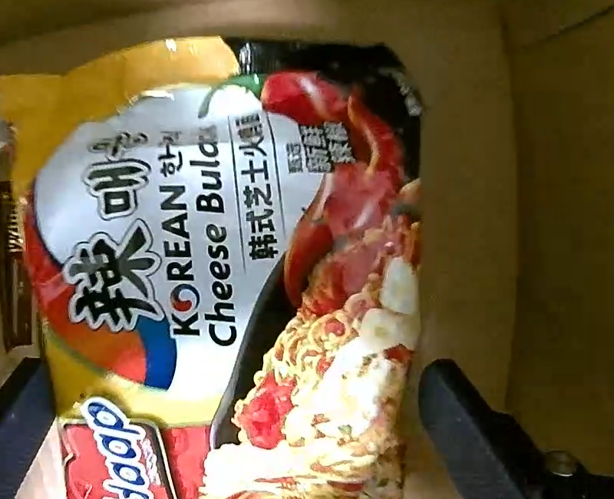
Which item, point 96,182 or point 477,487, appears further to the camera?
point 96,182

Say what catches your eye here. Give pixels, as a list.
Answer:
- yellow Korean cheese noodle packet [232,310]

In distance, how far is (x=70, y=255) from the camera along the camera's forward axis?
0.116 m

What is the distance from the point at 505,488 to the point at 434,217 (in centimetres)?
9.9

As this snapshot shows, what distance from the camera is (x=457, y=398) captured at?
0.313ft

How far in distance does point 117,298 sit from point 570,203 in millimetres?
131

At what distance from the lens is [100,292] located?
0.118 meters

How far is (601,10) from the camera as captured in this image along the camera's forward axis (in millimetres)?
92

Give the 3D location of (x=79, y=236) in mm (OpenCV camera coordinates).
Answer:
(-60, -3, 116)

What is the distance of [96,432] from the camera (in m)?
0.123

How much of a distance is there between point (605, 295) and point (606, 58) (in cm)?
6.1

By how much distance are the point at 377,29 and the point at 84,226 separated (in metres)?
0.111

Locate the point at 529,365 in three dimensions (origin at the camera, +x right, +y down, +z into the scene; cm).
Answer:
(8.0, 4.1, 15.2)

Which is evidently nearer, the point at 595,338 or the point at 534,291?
the point at 595,338

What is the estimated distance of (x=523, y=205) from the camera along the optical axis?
152mm

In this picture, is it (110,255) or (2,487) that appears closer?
(2,487)

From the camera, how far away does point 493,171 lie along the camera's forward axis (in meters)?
0.154

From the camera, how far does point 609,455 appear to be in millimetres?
101
